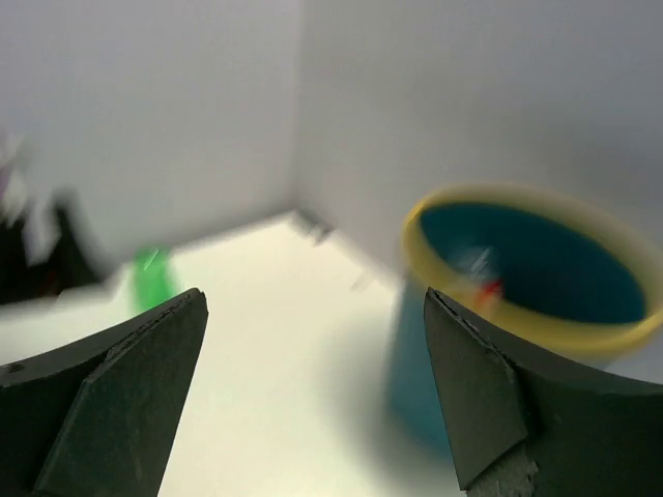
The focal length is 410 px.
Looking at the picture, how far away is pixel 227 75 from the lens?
2.384ft

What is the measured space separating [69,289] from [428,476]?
0.447 metres

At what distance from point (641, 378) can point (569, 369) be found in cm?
52.9

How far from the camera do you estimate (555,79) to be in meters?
0.447

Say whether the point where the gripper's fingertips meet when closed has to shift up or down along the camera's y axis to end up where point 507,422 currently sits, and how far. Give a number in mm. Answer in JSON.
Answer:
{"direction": "down", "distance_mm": 17}

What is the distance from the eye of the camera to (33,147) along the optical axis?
23.40 inches

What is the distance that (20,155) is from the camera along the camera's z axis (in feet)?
1.934

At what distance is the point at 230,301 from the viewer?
2.293 ft

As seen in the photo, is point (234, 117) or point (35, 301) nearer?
point (35, 301)

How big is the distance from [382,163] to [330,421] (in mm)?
418

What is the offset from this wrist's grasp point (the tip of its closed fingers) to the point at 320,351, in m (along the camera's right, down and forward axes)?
(-0.011, 0.133, 0.478)

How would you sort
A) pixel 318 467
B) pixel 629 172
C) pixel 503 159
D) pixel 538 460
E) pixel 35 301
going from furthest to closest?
pixel 503 159 > pixel 318 467 > pixel 629 172 > pixel 35 301 > pixel 538 460

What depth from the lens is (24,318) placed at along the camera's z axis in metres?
0.632

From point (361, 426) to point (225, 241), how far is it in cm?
47.7

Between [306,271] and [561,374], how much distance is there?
713 millimetres

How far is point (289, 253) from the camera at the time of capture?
828 millimetres

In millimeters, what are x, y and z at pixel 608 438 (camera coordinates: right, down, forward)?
(37, 25, 53)

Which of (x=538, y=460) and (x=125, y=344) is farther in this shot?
(x=125, y=344)

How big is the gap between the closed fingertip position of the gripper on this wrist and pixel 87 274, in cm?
34.6

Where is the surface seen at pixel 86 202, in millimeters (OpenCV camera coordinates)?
(-415, -88, 680)

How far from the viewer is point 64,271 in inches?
15.18

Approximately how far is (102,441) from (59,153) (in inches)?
26.92

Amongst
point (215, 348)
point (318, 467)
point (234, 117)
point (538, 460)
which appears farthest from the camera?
point (234, 117)

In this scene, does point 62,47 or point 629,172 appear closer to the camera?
point 629,172

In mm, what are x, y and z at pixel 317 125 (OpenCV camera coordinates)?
(-28, -252, 794)

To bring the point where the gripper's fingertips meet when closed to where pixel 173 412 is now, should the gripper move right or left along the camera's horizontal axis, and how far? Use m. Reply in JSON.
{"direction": "left", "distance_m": 0.040}

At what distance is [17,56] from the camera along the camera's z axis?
0.534 metres
